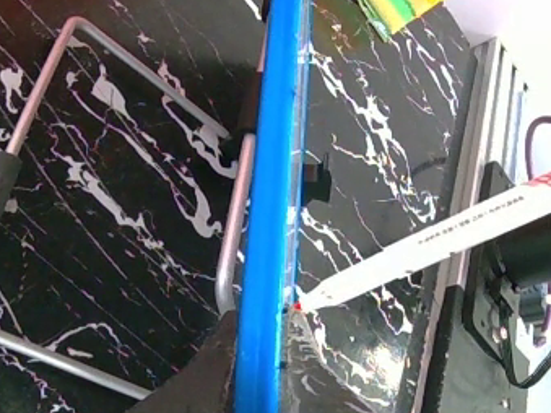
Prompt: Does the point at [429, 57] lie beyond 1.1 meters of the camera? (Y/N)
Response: N.

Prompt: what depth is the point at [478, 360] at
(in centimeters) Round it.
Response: 49

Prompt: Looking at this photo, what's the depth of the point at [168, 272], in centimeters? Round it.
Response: 30

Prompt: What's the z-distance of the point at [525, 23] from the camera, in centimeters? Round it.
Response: 72

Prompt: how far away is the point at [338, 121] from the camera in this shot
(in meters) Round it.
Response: 0.45

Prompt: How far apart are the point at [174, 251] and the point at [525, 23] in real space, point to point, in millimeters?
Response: 580

